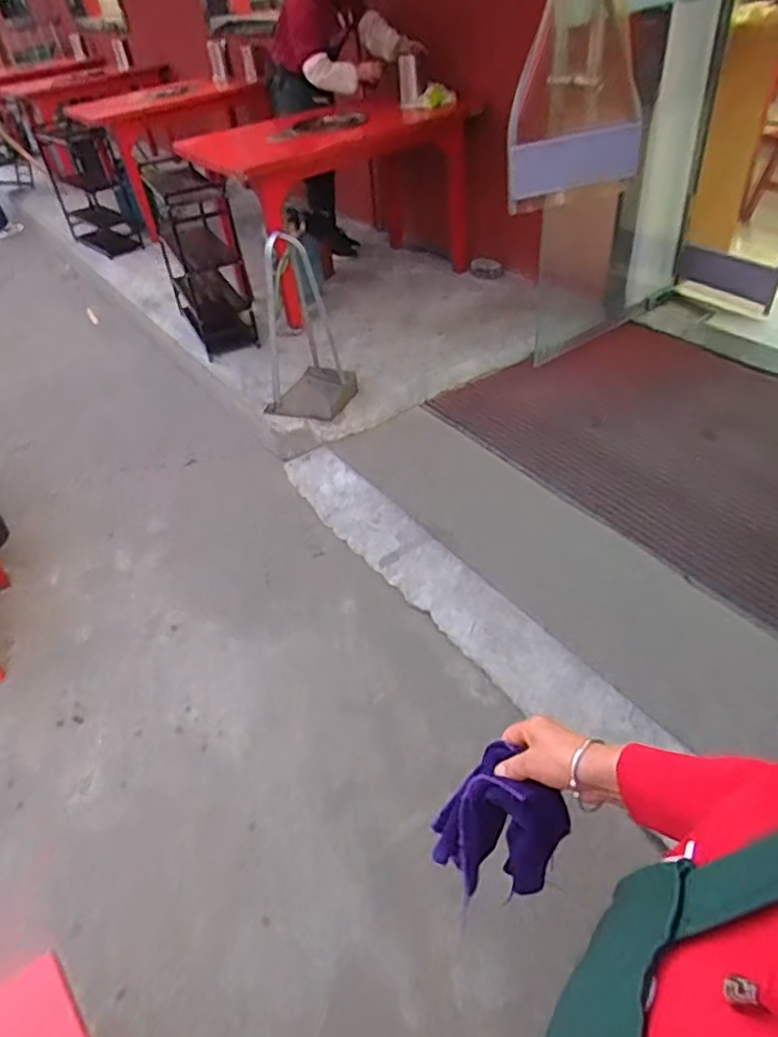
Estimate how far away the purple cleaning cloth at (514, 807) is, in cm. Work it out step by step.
Edge pixels: (547, 787), (466, 898)
Real size ≈ 14.4 cm
Size in the image = √((547 − 466)² + (898 − 787)²) = 137 px
Focal length ≈ 650 px
Distance from the camera = focal length × real size ÷ size in the image = 650 × 14.4 ÷ 137 = 68.3 cm
